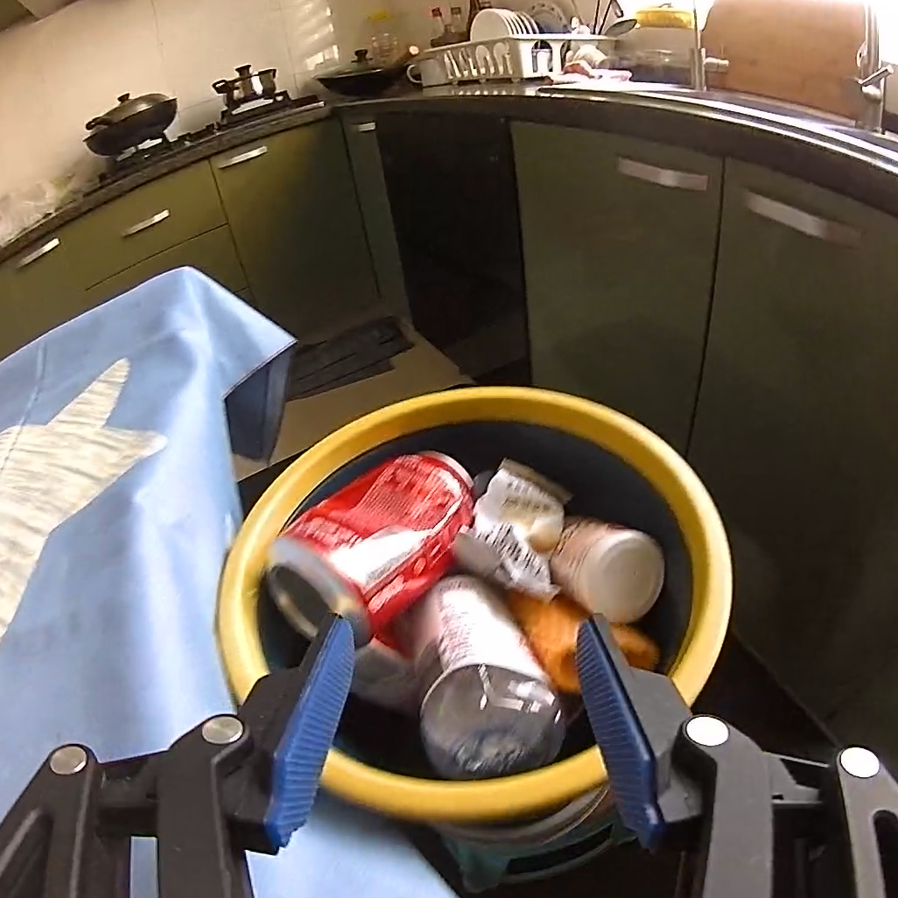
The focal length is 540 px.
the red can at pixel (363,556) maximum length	12.1 cm
